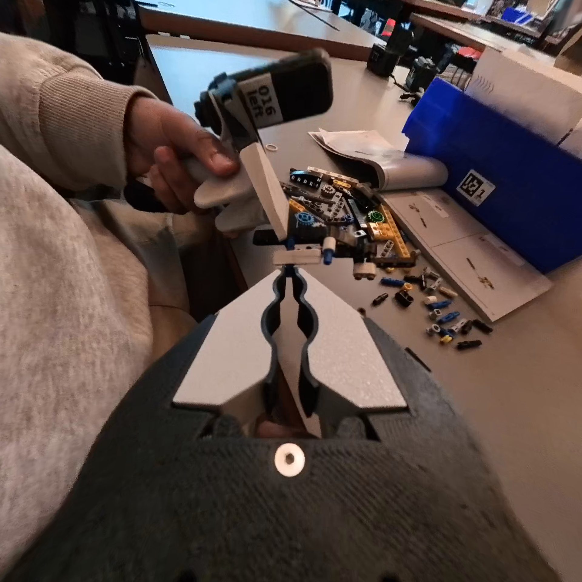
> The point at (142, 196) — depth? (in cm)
20.4 centimetres
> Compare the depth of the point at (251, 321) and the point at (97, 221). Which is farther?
the point at (97, 221)
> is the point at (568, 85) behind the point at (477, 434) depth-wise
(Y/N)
Y
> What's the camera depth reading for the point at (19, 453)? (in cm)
10.2 centimetres
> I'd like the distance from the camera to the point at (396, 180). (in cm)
30.3 centimetres
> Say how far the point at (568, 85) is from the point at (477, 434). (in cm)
31.5 centimetres
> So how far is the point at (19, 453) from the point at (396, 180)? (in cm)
37.7 centimetres
